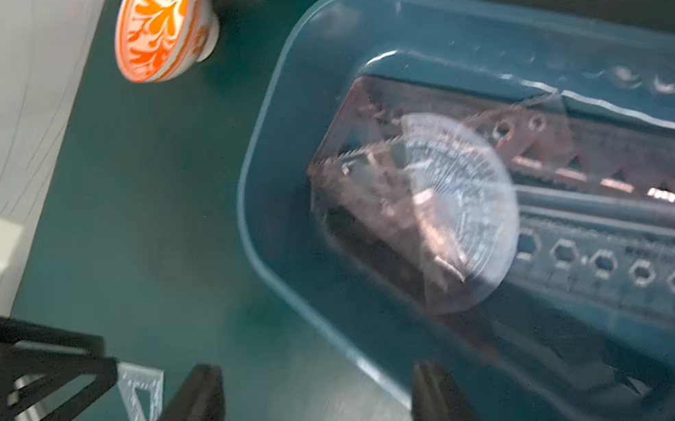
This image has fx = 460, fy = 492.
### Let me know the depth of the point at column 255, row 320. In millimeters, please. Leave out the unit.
363

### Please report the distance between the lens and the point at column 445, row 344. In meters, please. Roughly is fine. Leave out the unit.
0.27

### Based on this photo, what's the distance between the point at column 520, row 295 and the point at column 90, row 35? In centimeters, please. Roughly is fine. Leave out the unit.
60

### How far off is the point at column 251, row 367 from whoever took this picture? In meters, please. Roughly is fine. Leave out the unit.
0.36

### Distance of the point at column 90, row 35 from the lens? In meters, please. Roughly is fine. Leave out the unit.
0.58

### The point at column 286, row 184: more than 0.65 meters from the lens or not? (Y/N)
N

